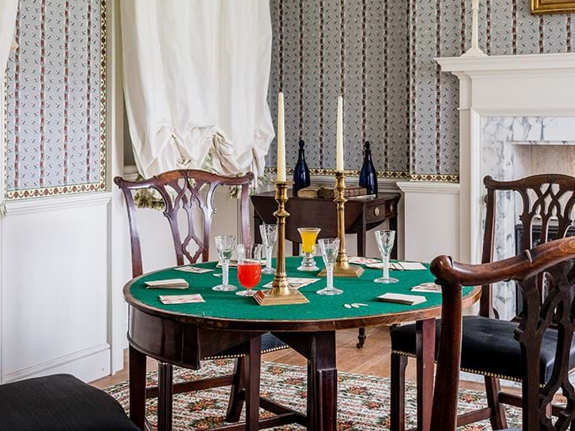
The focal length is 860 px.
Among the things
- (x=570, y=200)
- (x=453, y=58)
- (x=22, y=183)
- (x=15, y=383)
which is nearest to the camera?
(x=15, y=383)

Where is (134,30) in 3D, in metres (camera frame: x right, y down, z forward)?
(-0.68, -0.82, 3.89)

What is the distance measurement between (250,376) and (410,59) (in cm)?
244

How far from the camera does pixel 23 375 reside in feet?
11.7

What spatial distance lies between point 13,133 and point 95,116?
537mm

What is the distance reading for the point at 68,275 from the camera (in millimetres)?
3776

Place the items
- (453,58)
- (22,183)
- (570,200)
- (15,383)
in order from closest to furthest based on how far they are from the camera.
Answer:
(15,383), (570,200), (22,183), (453,58)

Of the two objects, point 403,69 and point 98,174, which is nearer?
point 98,174

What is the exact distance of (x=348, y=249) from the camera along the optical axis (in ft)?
16.7

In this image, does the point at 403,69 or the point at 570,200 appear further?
the point at 403,69

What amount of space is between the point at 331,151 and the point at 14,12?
2248 millimetres

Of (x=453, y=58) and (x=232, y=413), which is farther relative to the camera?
(x=453, y=58)

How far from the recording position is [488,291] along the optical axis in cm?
305

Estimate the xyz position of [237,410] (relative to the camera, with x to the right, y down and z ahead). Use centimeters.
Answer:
(-18, 71, 316)

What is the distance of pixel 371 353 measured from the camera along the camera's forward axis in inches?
168

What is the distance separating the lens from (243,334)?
2093 millimetres

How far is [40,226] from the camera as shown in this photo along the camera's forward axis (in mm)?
3608

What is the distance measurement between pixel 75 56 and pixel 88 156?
1.45 ft

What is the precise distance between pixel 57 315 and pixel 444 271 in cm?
269

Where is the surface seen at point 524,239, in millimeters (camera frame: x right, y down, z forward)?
(825, 84, 2958)

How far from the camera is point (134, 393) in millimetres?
2523

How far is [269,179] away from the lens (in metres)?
5.15

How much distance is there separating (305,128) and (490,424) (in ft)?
7.90
